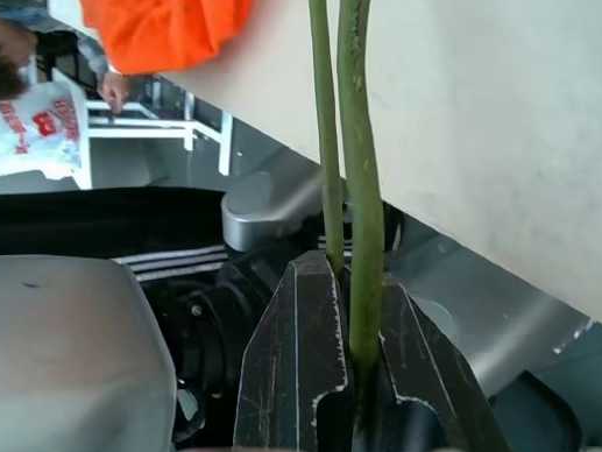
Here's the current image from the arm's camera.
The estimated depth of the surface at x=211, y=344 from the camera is 0.32 m.
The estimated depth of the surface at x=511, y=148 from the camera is 0.12 m.
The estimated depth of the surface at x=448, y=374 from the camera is 0.06 m.
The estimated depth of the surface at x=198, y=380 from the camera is 0.31 m.
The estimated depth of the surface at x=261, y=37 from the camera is 0.21 m.
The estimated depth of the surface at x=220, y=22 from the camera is 0.20 m.
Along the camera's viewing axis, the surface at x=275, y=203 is 0.46 m out.
